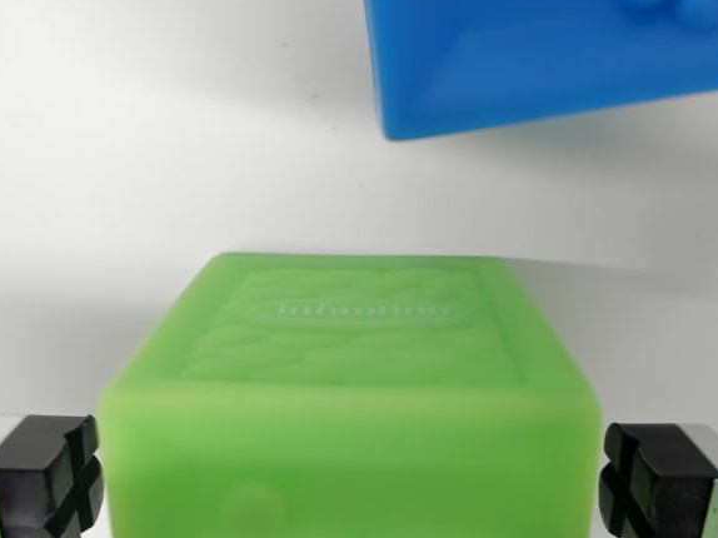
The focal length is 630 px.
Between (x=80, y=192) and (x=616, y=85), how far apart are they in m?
0.091

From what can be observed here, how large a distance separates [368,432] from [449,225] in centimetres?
5.4

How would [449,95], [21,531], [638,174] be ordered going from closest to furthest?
[449,95], [21,531], [638,174]

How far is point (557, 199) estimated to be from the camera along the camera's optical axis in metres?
0.112

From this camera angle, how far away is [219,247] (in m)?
0.115

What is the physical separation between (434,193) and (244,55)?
0.040 m

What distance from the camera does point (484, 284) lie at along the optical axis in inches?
4.01

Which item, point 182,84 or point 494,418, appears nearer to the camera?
point 494,418

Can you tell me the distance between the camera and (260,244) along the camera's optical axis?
0.377 ft

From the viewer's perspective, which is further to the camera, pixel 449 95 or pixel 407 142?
pixel 407 142

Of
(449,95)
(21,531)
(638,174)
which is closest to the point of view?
(449,95)

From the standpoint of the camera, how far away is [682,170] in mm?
110

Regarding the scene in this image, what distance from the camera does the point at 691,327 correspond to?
0.118 meters

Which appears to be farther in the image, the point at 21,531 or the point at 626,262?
the point at 626,262

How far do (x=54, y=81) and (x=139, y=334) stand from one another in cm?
4.7

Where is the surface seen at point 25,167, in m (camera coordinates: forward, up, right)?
(0.112, 0.018, -0.058)

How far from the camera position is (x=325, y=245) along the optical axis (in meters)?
0.115

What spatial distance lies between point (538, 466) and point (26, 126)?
0.321 ft

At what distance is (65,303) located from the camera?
0.119 meters

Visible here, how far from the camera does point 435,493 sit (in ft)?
0.229

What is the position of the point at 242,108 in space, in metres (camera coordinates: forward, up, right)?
(0.108, 0.027, -0.020)

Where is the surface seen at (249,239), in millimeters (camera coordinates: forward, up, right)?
(115, 5, -20)
